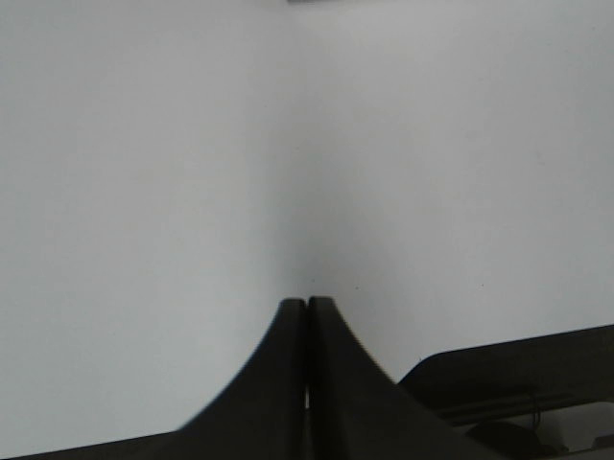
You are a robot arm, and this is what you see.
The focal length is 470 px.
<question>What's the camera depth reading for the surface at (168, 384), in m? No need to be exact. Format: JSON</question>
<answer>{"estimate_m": 0.37}</answer>
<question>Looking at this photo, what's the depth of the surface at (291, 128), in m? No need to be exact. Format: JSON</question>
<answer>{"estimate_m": 0.41}</answer>
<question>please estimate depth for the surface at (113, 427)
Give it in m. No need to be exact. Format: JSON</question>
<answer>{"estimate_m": 0.36}</answer>
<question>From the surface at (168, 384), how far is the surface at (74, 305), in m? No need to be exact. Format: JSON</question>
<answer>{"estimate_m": 0.10}</answer>
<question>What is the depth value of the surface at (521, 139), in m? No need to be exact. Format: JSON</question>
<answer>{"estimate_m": 0.41}</answer>
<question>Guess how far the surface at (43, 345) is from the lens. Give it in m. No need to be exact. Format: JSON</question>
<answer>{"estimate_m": 0.37}</answer>
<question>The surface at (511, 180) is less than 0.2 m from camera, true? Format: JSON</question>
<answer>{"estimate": false}</answer>
